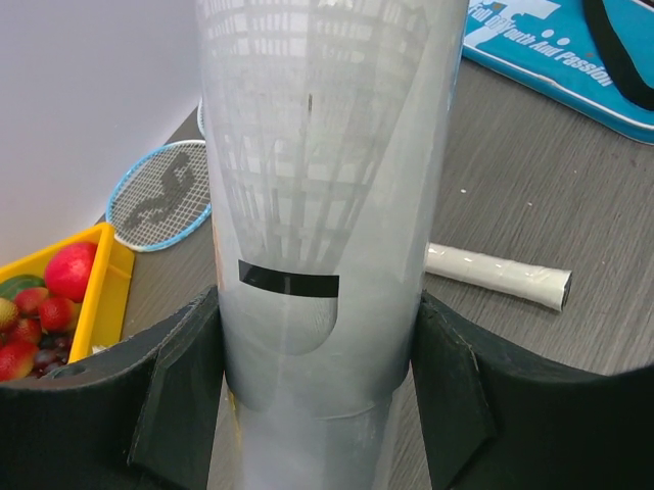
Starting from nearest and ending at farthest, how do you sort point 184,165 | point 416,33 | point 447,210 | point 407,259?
point 416,33 < point 407,259 < point 447,210 < point 184,165

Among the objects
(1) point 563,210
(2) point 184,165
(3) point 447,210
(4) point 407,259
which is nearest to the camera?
(4) point 407,259

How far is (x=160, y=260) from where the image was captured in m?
0.523

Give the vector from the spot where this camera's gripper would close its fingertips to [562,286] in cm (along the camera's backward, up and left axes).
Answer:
(-13.8, -1.0, -17.3)

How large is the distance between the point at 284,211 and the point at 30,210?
66.7 cm

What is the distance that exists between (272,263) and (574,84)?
1.354ft

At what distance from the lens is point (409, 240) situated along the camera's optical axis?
10.1 centimetres

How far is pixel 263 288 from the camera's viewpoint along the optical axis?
100mm

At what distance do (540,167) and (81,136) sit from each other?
632 millimetres

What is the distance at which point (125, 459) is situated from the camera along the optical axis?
2.66 inches

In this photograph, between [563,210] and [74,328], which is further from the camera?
[74,328]

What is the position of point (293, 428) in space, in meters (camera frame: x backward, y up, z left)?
(-0.113, -0.051, 0.010)

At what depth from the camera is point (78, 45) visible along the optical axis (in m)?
0.573

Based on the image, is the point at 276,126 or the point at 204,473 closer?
the point at 276,126

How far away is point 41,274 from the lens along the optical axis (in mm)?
556

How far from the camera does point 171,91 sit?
0.688 m

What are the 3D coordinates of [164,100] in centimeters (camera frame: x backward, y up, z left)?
(-68.5, 25.2, 28.2)

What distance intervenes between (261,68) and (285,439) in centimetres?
9.8

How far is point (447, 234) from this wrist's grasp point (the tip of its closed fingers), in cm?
25.6

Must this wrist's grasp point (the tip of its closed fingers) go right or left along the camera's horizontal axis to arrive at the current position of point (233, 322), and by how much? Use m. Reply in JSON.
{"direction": "left", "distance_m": 0.023}

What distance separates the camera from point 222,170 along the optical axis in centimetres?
9.5

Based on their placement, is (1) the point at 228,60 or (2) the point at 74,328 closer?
(1) the point at 228,60

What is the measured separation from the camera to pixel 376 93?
0.082m

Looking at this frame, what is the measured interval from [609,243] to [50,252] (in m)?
0.635

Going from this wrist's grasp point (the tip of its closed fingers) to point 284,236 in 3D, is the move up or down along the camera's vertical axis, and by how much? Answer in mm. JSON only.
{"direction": "up", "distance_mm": 21}

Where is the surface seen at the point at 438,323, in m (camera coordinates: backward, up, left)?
(-0.106, -0.020, -0.029)

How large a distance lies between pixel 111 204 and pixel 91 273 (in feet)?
0.690
